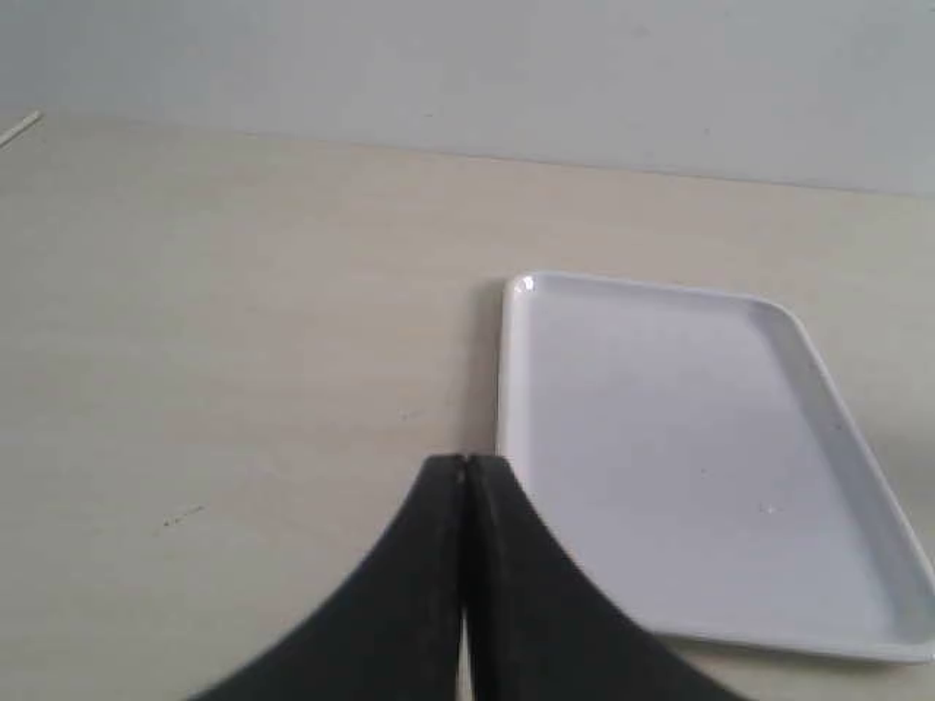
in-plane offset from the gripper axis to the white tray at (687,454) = Right 11.5 centimeters / down 12.8 centimeters.
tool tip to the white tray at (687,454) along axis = 22.8 centimeters.
